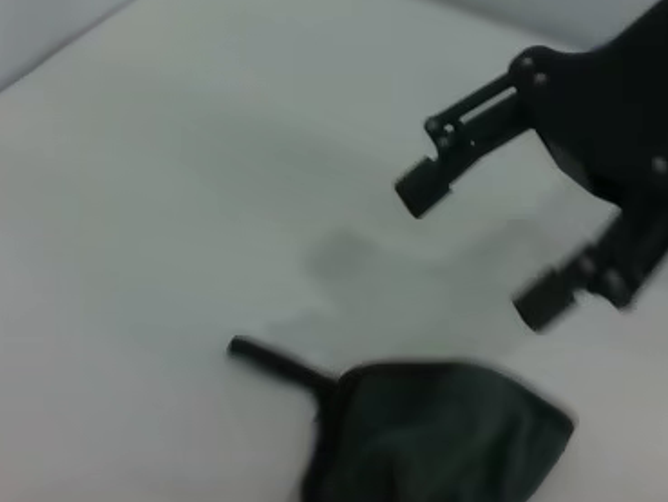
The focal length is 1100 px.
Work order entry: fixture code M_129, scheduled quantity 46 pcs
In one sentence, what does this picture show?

A black two-fingered robot gripper hovers over a pale surface, near a dark, cloth-like item with a narrow black piece sticking out from it.

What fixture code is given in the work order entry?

M_129

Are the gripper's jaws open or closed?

Open

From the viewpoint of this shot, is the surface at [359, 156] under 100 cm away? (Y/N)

Y

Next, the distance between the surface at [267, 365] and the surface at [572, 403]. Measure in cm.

roughly 14.9 cm

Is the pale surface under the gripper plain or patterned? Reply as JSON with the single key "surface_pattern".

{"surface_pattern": "plain"}

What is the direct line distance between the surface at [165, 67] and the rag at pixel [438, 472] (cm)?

roughly 36.0 cm

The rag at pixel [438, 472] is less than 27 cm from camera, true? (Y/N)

N

